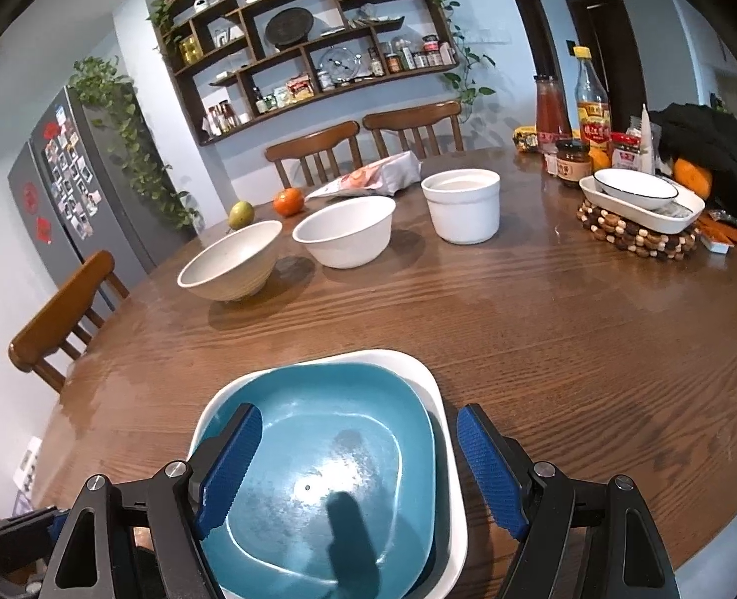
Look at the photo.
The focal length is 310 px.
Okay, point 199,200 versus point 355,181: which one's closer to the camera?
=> point 355,181
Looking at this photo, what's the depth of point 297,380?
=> approximately 6.7 inches
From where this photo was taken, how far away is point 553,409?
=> approximately 5.5 inches
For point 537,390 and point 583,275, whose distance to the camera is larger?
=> point 583,275
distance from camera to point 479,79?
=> approximately 45.0 inches
